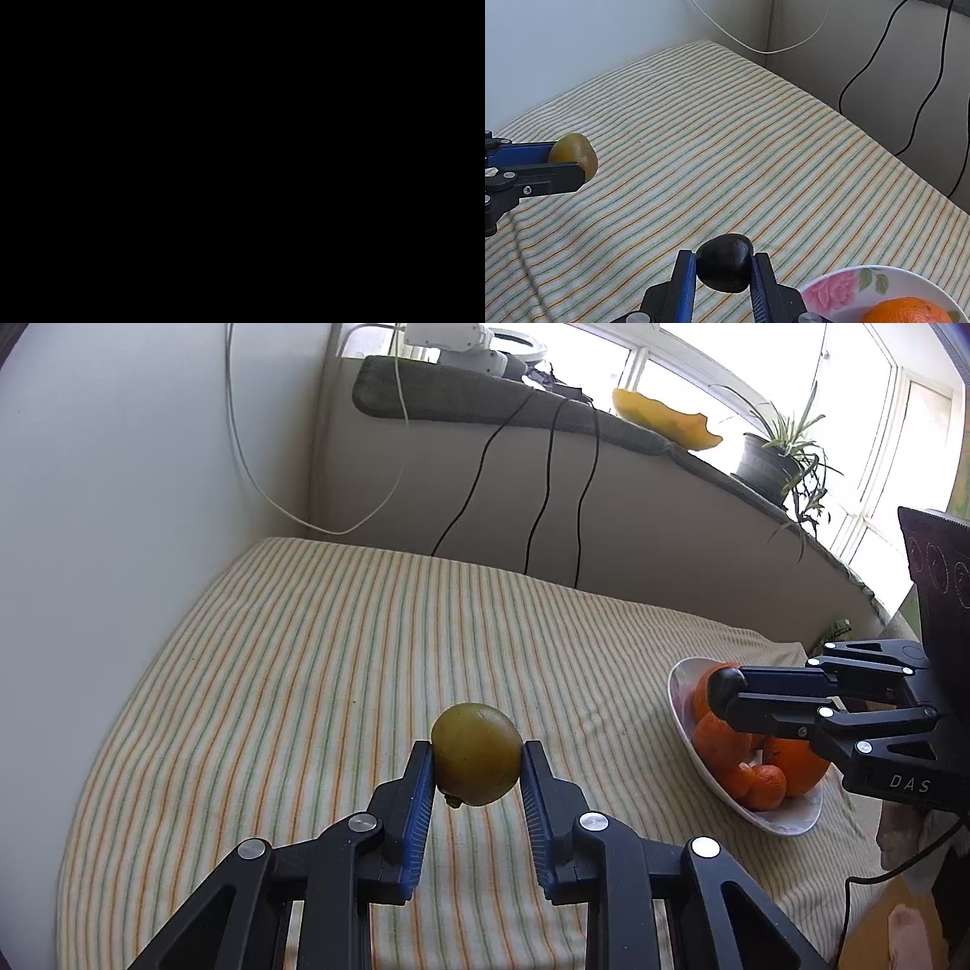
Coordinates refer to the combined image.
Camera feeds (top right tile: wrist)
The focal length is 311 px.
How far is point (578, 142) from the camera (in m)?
0.179
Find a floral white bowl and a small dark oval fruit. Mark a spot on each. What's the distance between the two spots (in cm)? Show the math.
Floral white bowl: pixel (827, 293), depth ≈ 17.3 cm
Small dark oval fruit: pixel (723, 262), depth ≈ 12.0 cm
Offset across the image ≈ 7.4 cm
Depth offset = 17.3 - 12.0 = 5.3 cm
Distance = √(offset across the image² + depth offset²) = √(7.4² + 5.3²) = 9.1 cm
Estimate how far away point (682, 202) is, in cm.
24.9
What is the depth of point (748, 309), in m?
0.195
